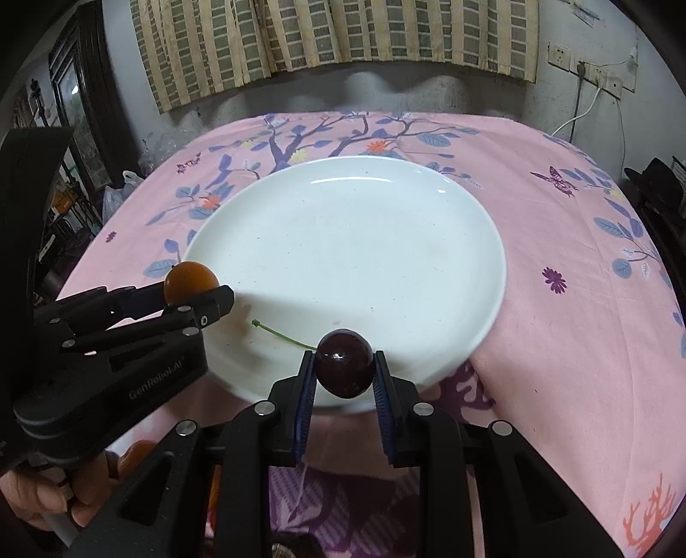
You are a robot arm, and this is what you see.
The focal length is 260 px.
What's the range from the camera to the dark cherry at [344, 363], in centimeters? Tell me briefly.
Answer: Somewhere near 10.6 centimetres.
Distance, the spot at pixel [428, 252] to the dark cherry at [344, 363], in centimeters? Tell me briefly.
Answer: Just about 13.3 centimetres.
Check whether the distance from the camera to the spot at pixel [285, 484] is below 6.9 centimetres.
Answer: no
